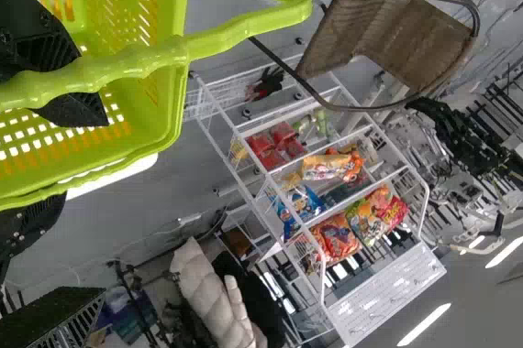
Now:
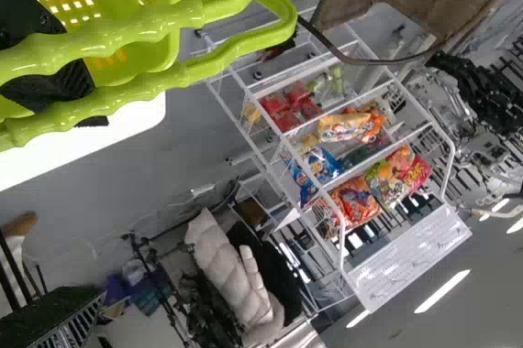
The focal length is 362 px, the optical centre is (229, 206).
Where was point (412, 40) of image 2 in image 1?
[392, 85]
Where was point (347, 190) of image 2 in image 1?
[328, 226]
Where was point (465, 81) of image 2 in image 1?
[442, 124]
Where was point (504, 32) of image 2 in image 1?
[477, 78]
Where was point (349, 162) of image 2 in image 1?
[331, 198]
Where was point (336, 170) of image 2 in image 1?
[318, 207]
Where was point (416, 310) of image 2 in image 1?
[398, 343]
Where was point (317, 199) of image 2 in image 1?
[299, 235]
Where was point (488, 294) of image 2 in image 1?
[468, 328]
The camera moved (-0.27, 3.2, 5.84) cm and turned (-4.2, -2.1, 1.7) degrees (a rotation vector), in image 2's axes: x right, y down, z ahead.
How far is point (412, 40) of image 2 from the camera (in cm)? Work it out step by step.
In image 1: (392, 85)
Lens distortion: small
Without the rotation = (392, 85) rotated by (4.2, 2.1, -1.7) degrees = (409, 47)
Parallax in y = 47 − 40 = 7 px, too small to triangulate
Depth by eye ≈ 316.1 cm
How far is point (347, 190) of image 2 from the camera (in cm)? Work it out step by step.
In image 1: (328, 226)
Lens distortion: small
Without the rotation = (328, 226) rotated by (4.2, 2.1, -1.7) degrees = (342, 196)
Parallax in y = 196 − 190 = 6 px, too small to triangulate
Depth by eye ≈ 166.1 cm
